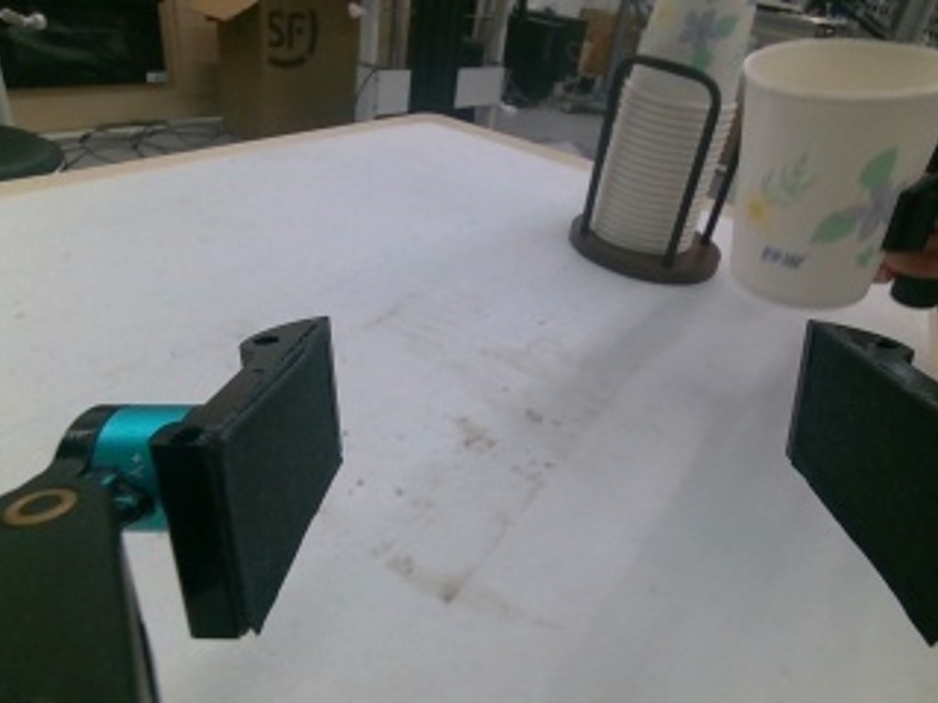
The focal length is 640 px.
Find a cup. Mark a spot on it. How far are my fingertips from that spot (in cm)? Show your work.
Where the fingertips would meet: at (561, 393), depth ~ 11.4 cm
Cup: at (851, 98), depth ~ 19.1 cm
Ahead = object depth - fingertip depth = 19.1 - 11.4 = 7.7 cm
Right of the fingertips ~ 9.4 cm
Down from the fingertips ~ -8.4 cm
Straight-line distance = sqrt(ahead**2 + right**2 + down**2) = sqrt(7.7**2 + 9.4**2 + (-8.4)**2) = 14.8 cm
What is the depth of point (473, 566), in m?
0.204
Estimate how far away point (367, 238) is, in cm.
40.5
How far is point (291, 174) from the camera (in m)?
0.482
